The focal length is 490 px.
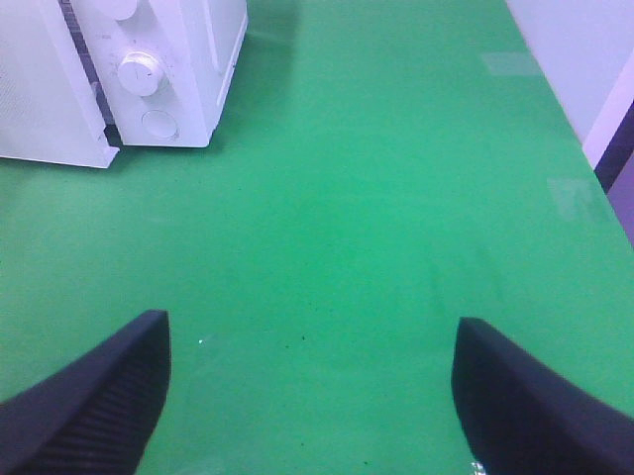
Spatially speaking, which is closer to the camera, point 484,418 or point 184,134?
point 484,418

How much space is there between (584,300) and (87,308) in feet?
1.380

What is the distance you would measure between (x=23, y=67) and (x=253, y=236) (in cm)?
26.1

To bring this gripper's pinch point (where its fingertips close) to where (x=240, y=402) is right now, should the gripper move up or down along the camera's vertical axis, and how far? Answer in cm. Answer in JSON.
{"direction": "down", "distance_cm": 10.5}

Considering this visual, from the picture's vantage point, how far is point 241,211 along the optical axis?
1.608 ft

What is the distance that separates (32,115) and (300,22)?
1.298ft

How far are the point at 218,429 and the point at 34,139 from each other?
36.6cm

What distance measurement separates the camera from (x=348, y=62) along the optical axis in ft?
2.173

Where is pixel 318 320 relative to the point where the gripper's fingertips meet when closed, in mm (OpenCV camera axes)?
(0, 53, 292)

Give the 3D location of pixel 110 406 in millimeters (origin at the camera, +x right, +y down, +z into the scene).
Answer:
(-35, 31, 83)

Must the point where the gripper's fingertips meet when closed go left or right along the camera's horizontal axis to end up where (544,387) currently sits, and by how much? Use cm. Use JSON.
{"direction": "right", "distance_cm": 3.9}

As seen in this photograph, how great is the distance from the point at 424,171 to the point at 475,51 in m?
0.252

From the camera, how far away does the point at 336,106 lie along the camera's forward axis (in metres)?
0.601

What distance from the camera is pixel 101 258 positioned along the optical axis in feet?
1.488

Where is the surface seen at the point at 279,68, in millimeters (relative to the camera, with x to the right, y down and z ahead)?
(-50, -198, 654)

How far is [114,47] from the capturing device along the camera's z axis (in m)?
0.441

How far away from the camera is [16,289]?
0.433 m

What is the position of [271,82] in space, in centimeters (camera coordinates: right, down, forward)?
(-5.8, -17.4, 63.3)

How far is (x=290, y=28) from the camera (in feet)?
2.364

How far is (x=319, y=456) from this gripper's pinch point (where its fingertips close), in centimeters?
26.0

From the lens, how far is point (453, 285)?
43.5cm

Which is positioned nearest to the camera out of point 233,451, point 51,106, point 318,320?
point 233,451

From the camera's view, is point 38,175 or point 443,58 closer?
point 38,175

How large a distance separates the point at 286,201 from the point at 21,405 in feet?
1.408

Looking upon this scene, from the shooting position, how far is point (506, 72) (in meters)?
0.645

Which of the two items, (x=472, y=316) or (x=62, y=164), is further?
(x=62, y=164)

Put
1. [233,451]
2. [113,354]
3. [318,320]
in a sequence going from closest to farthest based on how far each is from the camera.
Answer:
[113,354]
[233,451]
[318,320]
